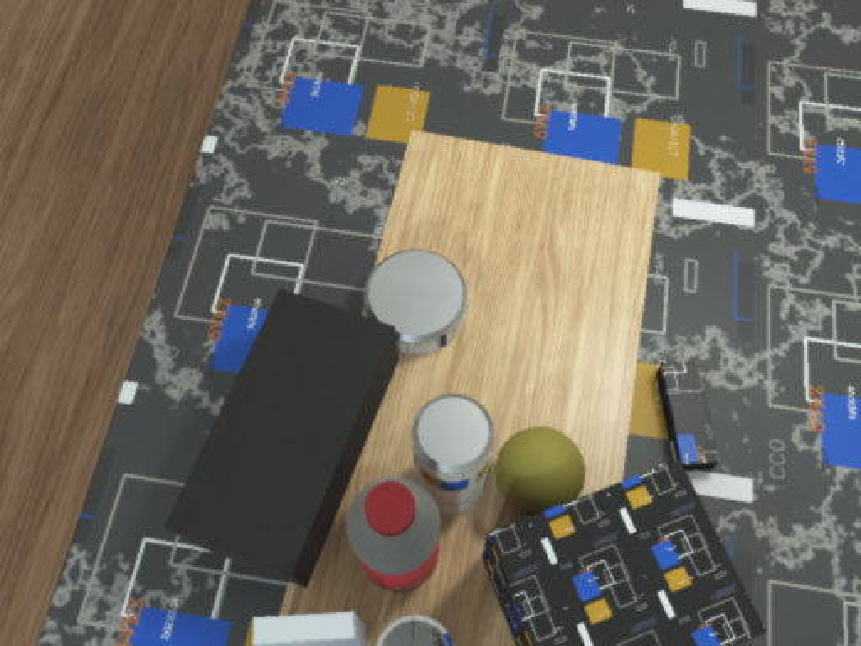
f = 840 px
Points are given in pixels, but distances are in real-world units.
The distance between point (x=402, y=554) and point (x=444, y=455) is 6.5 cm.
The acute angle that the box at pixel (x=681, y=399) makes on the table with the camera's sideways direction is 86 degrees.
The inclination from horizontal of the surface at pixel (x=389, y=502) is 0 degrees.
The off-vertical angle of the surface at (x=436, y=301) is 90 degrees.
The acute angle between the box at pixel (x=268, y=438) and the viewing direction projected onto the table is 20 degrees.
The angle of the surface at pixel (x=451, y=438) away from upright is 90 degrees.
